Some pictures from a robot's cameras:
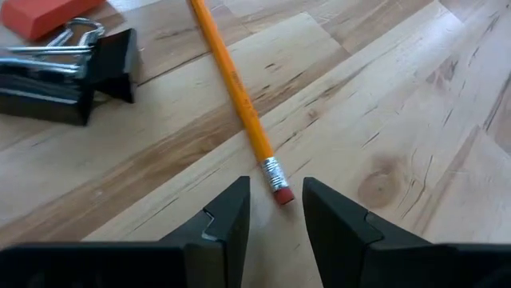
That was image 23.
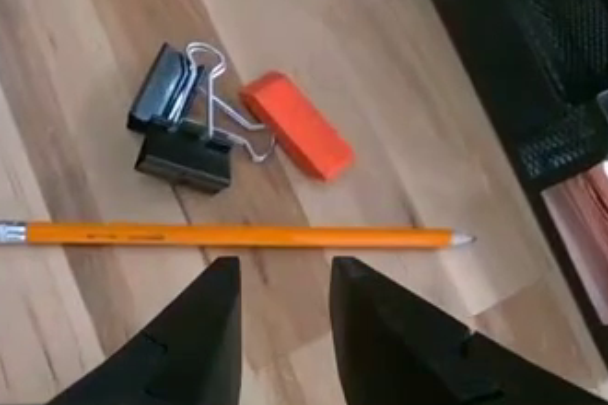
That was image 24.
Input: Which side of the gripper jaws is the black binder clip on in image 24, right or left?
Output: Left
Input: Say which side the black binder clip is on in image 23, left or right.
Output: Left
